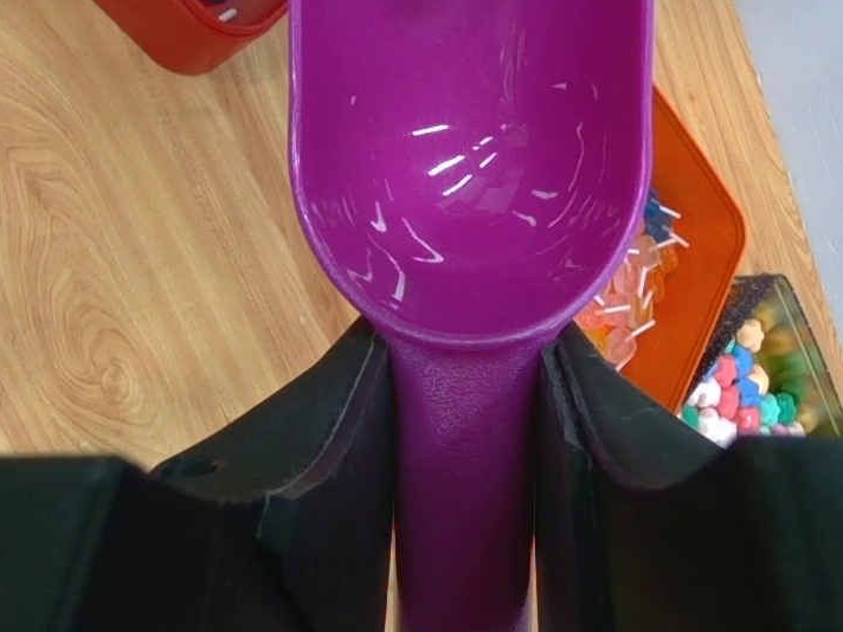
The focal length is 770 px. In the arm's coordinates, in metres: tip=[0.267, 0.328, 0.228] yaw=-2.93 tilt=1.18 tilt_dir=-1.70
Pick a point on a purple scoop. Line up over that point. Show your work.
Purple scoop: pixel (470, 129)
Where the gripper would land: (136, 347)
Gap right in the image ~ -0.016 m, after correcting for the viewing angle (in raw pixels, the point is right of the landing spot)
Gap up in the image ~ 0.029 m
Image right, in the arm's axes = (cos(yaw), sin(yaw)) = (cos(-2.93), sin(-2.93)) = (-0.978, -0.210)
Image up, in the arm's axes = (-sin(yaw), cos(yaw)) = (0.210, -0.978)
Move = gap right * image right + gap up * image up = -0.016 * (-0.978, -0.210) + 0.029 * (0.210, -0.978) = (0.022, -0.025) m
Target = tip + move = (0.267, 0.328) + (0.022, -0.025) = (0.289, 0.303) m
Length of the move = sqrt(0.022**2 + (-0.025)**2) = 0.033 m
Lined up to begin with (within 0.02 m)? 0.033 >= 0.02, so no
